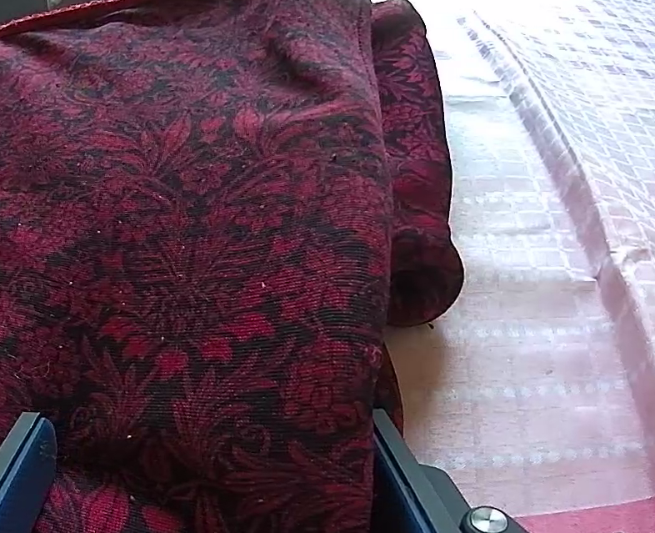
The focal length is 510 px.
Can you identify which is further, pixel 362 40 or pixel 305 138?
pixel 362 40

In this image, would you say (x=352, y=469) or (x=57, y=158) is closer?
(x=352, y=469)

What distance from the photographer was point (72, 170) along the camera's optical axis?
15.1 centimetres

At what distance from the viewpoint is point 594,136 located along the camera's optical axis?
0.220 meters

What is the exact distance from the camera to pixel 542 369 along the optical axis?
145mm

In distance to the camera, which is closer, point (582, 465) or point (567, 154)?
point (582, 465)

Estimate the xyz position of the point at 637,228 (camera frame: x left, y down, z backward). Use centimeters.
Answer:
(-12.2, -1.5, -17.3)

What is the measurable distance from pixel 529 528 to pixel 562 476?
0.017 m

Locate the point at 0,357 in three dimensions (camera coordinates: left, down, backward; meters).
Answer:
(0.082, 0.023, -0.110)

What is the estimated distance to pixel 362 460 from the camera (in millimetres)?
91

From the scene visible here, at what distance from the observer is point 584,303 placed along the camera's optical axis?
0.525 ft

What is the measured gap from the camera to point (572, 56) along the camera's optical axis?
0.931ft

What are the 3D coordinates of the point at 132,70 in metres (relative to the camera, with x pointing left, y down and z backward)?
(0.073, -0.078, -0.180)

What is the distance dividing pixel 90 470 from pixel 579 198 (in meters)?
0.193

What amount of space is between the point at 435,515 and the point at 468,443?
0.057m

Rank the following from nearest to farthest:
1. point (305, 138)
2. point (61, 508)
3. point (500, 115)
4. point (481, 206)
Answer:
point (61, 508)
point (305, 138)
point (481, 206)
point (500, 115)

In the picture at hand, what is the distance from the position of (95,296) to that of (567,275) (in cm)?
15.3

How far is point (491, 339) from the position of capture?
0.153 metres

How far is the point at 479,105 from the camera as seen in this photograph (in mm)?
243

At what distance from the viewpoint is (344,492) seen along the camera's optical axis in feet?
0.288

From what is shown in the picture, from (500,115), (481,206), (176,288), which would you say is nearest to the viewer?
(176,288)

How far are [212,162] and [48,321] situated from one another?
64 mm

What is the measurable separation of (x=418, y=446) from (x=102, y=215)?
0.110 meters
